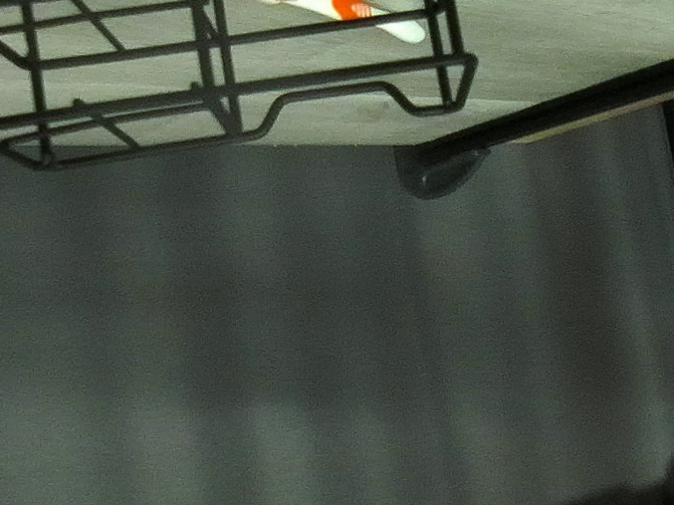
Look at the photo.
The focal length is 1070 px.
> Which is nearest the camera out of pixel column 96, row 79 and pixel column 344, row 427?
pixel column 96, row 79
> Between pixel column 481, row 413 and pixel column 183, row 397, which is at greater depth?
pixel column 481, row 413
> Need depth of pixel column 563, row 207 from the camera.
around 110.4 cm
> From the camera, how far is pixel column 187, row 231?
around 90.6 cm
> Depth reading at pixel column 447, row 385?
around 100.8 cm
